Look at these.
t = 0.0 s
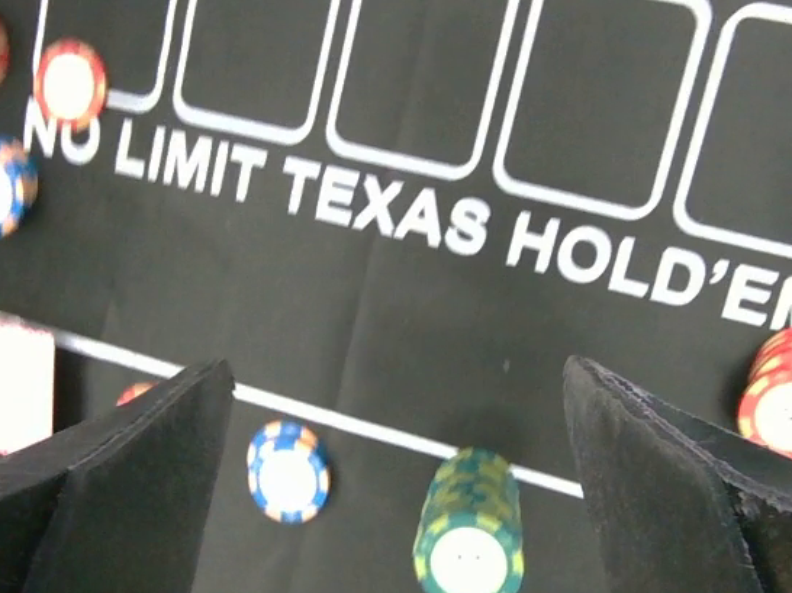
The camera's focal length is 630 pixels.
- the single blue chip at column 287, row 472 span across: 4.1 centimeters
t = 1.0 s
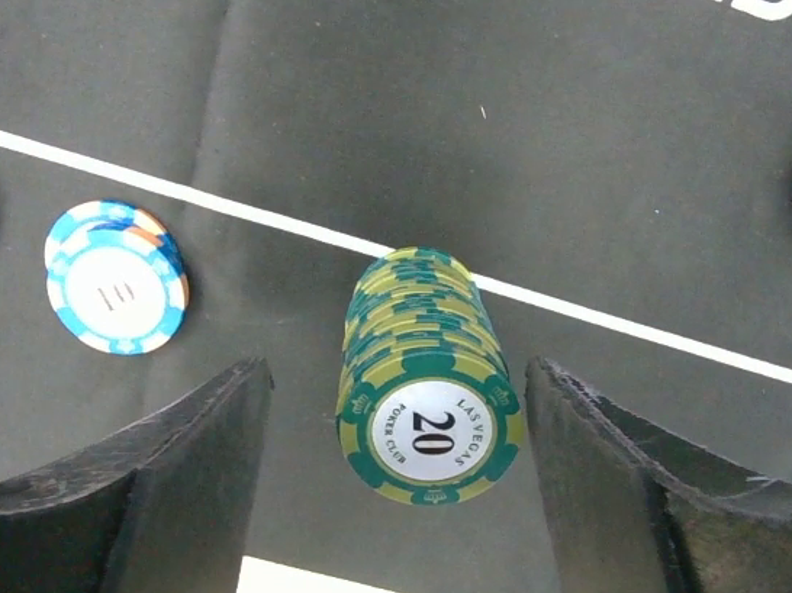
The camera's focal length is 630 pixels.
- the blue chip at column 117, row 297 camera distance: 18.5 centimeters
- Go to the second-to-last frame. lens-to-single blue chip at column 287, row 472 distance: 30.1 centimeters
